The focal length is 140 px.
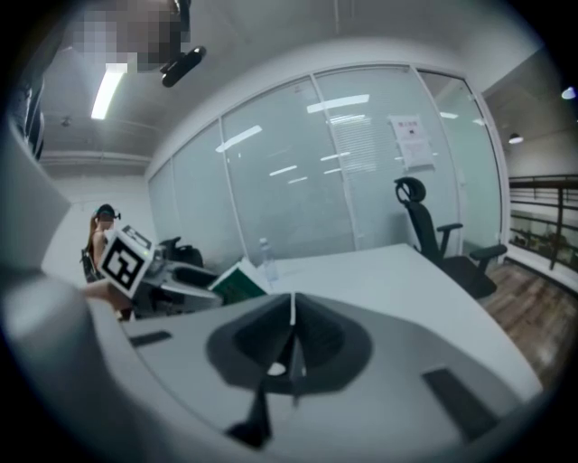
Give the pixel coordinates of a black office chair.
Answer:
(422, 223)

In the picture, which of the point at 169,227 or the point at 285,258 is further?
the point at 169,227

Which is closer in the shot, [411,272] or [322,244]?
[411,272]

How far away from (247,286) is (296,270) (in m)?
0.607

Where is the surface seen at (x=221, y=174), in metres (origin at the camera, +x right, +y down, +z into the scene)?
(-0.765, -0.590, 1.319)

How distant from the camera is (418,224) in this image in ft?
2.216

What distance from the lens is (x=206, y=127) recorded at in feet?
4.245

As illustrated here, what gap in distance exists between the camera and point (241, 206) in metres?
1.311

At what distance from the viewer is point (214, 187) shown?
137.6 cm

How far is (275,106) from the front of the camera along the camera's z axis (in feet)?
3.396

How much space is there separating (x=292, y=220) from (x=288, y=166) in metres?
0.467

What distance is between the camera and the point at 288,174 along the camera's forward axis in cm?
112.4

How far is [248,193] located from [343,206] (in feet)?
2.885

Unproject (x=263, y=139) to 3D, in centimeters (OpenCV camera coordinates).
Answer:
(-27.2, -83.3, 112.9)

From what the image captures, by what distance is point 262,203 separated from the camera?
4.064 ft

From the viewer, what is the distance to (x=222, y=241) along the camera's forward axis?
1470mm

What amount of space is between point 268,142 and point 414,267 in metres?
1.387

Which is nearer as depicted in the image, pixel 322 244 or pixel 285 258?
pixel 322 244
